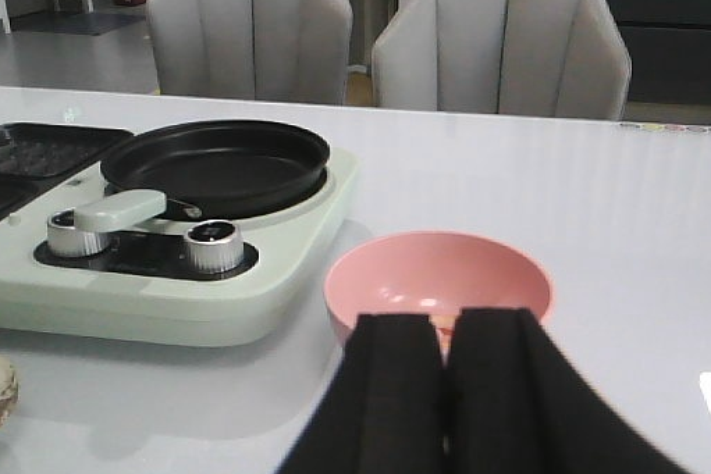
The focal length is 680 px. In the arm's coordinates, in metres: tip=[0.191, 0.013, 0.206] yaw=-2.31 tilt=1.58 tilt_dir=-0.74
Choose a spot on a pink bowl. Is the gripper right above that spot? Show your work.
Pink bowl: pixel (434, 274)
Spot straight below the gripper: below the picture
Error right in the picture ≈ -0.003 m
Error up in the picture ≈ 0.294 m
Picture right, in the arm's axes = (cos(yaw), sin(yaw)) = (cos(-2.31), sin(-2.31)) = (-0.674, -0.739)
Picture up, in the arm's axes = (-sin(yaw), cos(yaw)) = (0.739, -0.674)
Move = error right × picture right + error up × picture up = -0.003 × (-0.674, -0.739) + 0.294 × (0.739, -0.674) = (0.219, -0.196) m
Target = tip + move = (0.191, 0.013) + (0.219, -0.196) = (0.410, -0.183) m
Length of the move = √(0.219² + (-0.196)²) = 0.294 m
Lined up (within 0.02 m)? 0.294 ≥ 0.02, so no
